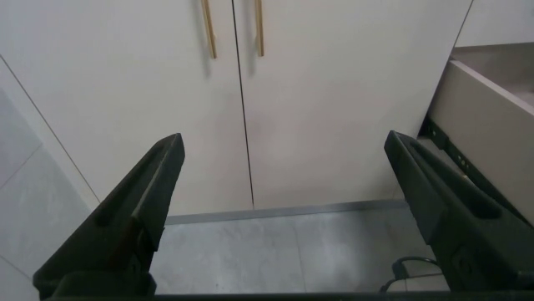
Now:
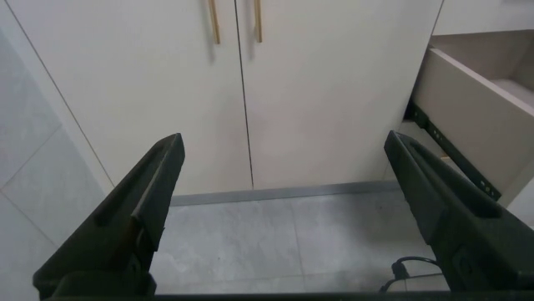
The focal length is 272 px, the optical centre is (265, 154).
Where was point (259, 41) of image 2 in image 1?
[260, 54]
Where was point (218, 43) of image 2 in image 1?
[214, 56]
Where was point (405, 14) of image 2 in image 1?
[426, 23]
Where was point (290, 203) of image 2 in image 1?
[293, 221]
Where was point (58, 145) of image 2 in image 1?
[37, 168]
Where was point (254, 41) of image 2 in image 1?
[254, 54]
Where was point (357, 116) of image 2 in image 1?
[368, 133]
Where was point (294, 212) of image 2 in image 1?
[297, 231]
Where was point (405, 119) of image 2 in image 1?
[420, 136]
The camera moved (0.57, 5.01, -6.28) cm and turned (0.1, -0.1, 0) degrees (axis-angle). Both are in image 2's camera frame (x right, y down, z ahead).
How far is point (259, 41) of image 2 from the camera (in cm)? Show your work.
Match in image 1: (260, 54)
Lens distortion: small
Without the rotation = (260, 54) rotated by (-0.1, 0.1, 0) degrees = (260, 55)
Disparity in y = 55 - 41 = 14 px
Pixels from centre = 55 - 154 = -99 px
Depth = (focal length * move down - pixels from centre * move ahead) / disparity = (272 * 5.01 - (-99) * (-6.28)) / 14 = (1362.72 - 621.72) / 14 = 741 / 14 = 52.9 cm
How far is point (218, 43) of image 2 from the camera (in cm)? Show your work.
Match in image 1: (214, 56)
Lens distortion: small
Without the rotation = (214, 56) rotated by (-0.1, 0.1, 0) degrees = (215, 57)
Disparity in y = 57 - 43 = 14 px
Pixels from centre = 57 - 154 = -97 px
Depth = (focal length * move down - pixels from centre * move ahead) / disparity = (272 * 5.01 - (-97) * (-6.28)) / 14 = (1362.72 - 609.16) / 14 = 753.56 / 14 = 53.8 cm
